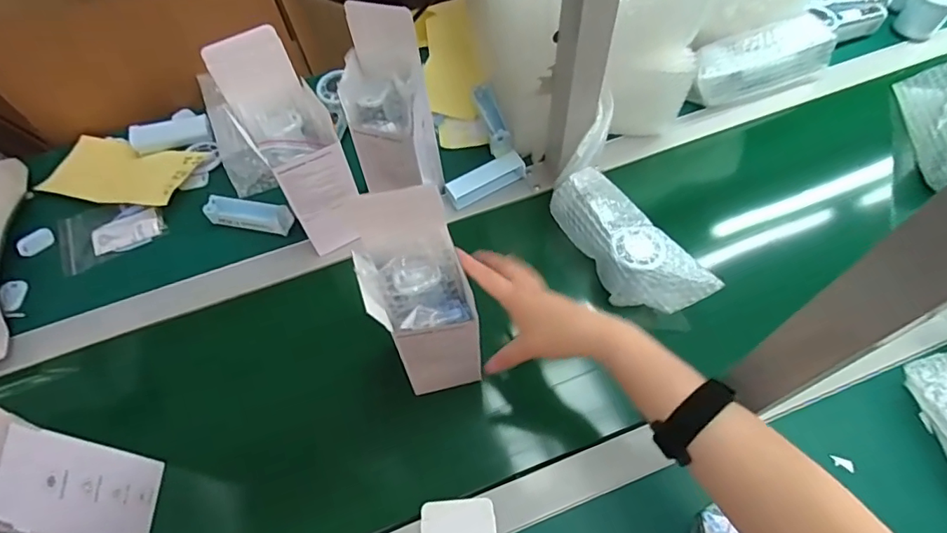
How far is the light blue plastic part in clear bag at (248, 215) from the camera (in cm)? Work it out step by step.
Edge pixels: (202, 207), (294, 222)
Physical size ≈ 11.6 cm
Apparent size = √((294 − 202)² + (222 − 207)²) = 93 px
Focal length ≈ 520 px
Depth = focal length × physical size / apparent size = 520 × 11.6 / 93 = 64.9 cm
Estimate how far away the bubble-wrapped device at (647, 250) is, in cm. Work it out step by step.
Edge pixels: (555, 187), (688, 307)
Physical size ≈ 19.9 cm
Apparent size = √((688 − 555)² + (307 − 187)²) = 179 px
Depth = focal length × physical size / apparent size = 520 × 19.9 / 179 = 57.8 cm
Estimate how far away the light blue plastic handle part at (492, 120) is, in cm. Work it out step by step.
Edge pixels: (481, 84), (504, 155)
Physical size ≈ 10.0 cm
Apparent size = √((504 − 481)² + (155 − 84)²) = 75 px
Depth = focal length × physical size / apparent size = 520 × 10.0 / 75 = 69.3 cm
